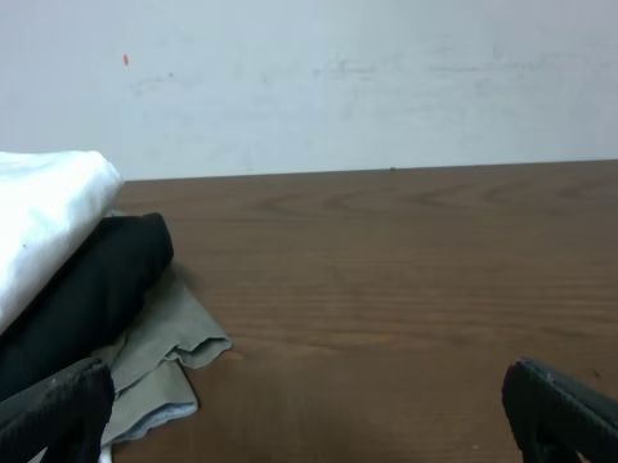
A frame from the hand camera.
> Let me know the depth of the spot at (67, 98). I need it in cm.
55.2 centimeters
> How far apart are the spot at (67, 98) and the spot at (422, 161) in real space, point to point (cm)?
49.4 centimeters
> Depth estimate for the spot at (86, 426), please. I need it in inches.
3.4 inches
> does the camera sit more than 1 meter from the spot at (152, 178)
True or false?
false
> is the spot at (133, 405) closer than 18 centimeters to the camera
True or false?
false
